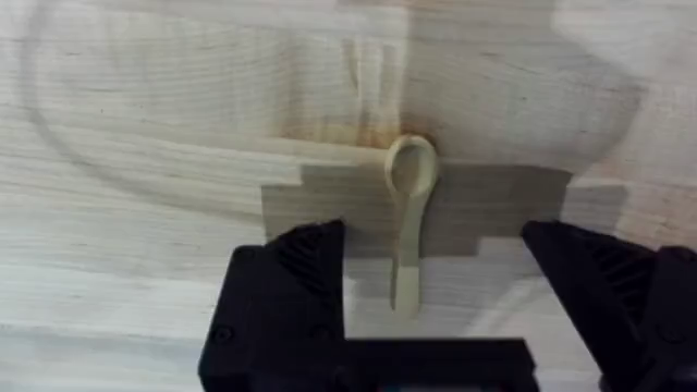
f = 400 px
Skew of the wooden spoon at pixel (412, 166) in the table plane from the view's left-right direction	85 deg
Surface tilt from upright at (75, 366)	90 deg
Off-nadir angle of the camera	27 deg
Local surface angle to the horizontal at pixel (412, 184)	4 deg
